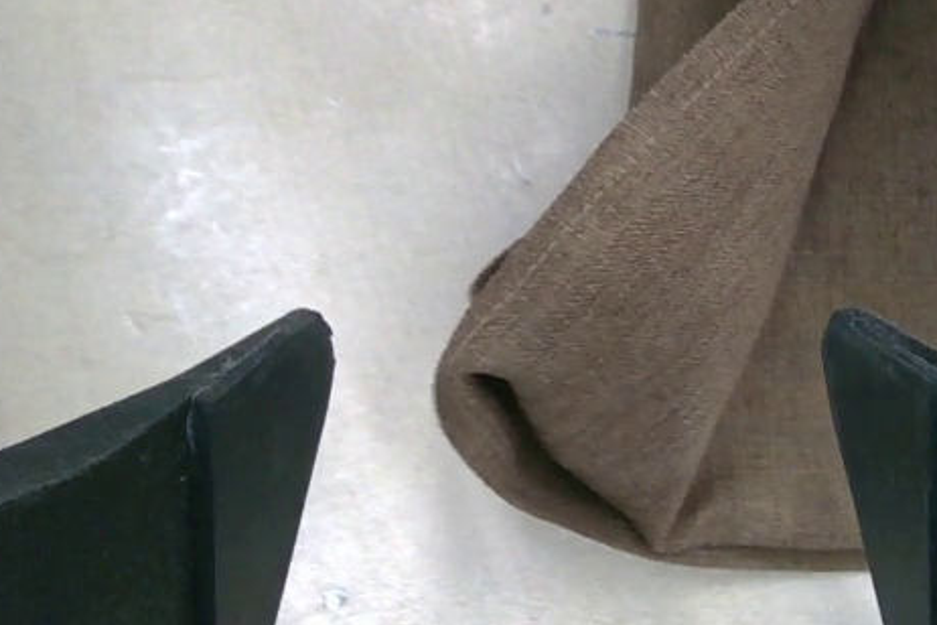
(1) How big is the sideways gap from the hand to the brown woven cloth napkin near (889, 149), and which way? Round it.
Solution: The left-right offset of the brown woven cloth napkin near (889, 149) with respect to the end effector is 9 cm to the right.
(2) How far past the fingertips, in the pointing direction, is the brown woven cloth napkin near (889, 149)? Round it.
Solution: The axial distance from the jaws to the brown woven cloth napkin near (889, 149) is 9 cm.
